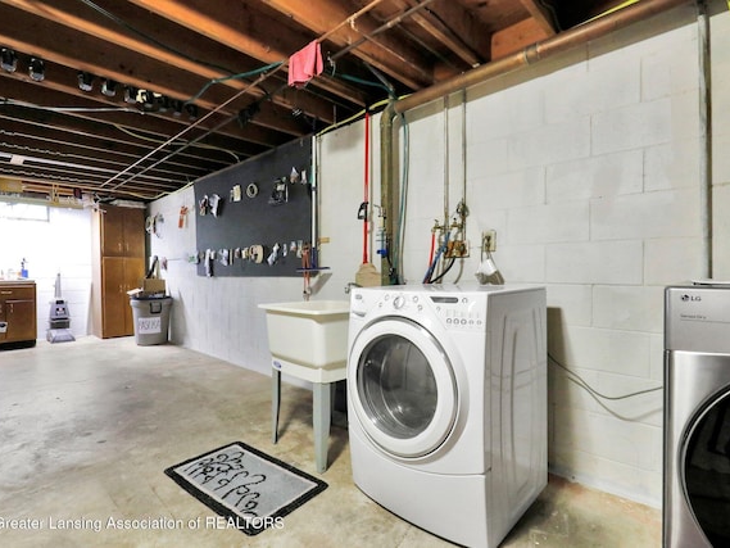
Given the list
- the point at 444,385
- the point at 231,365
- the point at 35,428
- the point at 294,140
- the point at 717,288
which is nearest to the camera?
the point at 717,288

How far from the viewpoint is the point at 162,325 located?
517 centimetres

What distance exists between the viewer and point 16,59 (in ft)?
6.82

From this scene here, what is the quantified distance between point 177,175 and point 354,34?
3.64 m

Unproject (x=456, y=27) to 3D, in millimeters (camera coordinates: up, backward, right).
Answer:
(1276, -1894, 472)

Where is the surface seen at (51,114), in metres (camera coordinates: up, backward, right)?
(1.28, -2.92, -2.52)

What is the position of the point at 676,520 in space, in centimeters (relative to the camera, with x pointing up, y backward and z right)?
(-68, -101, 86)

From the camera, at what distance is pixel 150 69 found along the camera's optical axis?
238cm

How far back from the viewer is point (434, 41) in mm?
2147

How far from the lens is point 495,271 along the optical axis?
2.01 meters

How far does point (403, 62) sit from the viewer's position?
2.15 meters

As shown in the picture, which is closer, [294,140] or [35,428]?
[35,428]

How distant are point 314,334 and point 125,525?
1.07m

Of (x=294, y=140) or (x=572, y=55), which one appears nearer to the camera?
(x=572, y=55)

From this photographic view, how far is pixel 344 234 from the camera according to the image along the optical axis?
2.88 metres

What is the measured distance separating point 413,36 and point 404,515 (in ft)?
7.67

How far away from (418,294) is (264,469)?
1262 mm

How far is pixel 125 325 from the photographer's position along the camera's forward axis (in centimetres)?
580

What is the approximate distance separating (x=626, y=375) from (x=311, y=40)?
2.46 meters

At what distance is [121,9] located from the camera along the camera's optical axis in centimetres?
186

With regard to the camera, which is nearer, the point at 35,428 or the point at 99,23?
the point at 99,23

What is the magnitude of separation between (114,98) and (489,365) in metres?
2.94

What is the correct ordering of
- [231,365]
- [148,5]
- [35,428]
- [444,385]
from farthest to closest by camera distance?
[231,365] → [35,428] → [148,5] → [444,385]
